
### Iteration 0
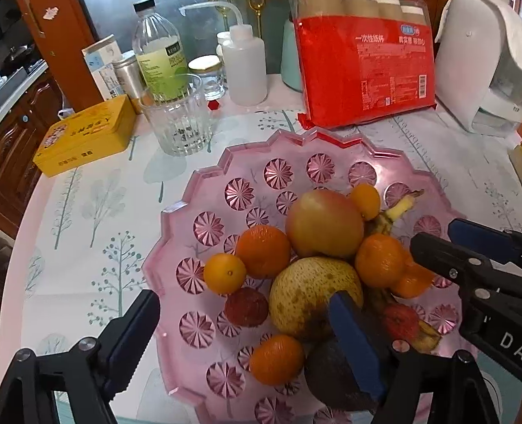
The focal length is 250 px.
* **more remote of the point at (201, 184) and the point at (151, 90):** the point at (151, 90)
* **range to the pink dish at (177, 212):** 19.3 cm
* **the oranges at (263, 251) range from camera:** 19.2 cm

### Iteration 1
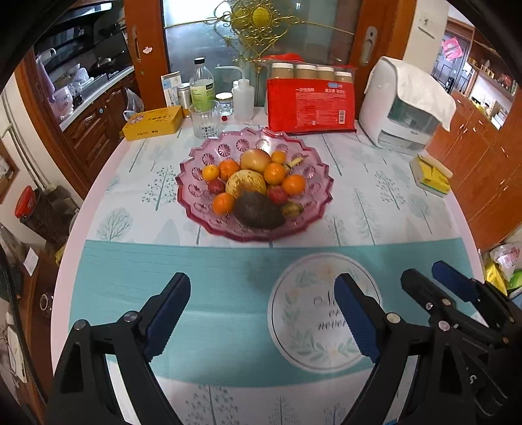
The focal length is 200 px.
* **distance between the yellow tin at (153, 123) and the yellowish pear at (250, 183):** 39.4 cm
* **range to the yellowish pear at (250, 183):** 33.3 cm

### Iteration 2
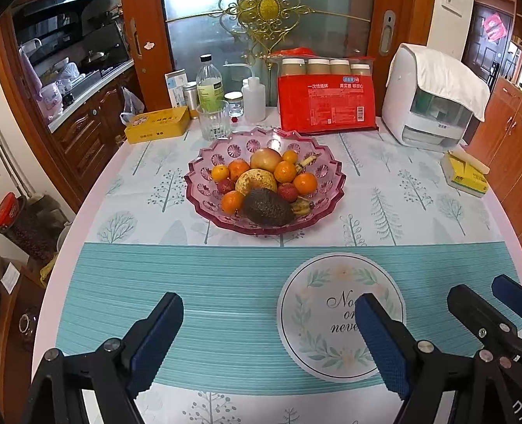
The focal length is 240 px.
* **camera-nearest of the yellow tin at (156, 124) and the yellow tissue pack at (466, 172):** the yellow tissue pack
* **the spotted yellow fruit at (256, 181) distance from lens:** 40.0 cm
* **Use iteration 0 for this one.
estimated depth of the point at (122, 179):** 30.3 cm
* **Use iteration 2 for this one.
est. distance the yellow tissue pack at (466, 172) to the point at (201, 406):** 74.6 cm
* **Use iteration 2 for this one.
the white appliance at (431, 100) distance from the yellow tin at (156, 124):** 74.4 cm
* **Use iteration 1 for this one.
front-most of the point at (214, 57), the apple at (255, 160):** the apple at (255, 160)
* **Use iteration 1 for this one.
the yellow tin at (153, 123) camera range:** 47.5 cm
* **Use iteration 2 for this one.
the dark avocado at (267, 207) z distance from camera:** 34.9 cm
